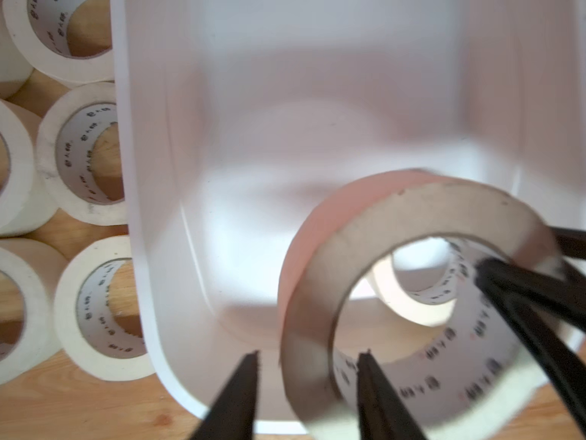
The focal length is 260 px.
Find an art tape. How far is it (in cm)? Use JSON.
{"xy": [108, 352], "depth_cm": 22.1}
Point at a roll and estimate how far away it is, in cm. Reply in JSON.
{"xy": [20, 193], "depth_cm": 21.1}
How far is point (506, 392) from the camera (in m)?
0.108
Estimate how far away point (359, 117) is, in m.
0.265
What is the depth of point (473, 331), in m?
0.128
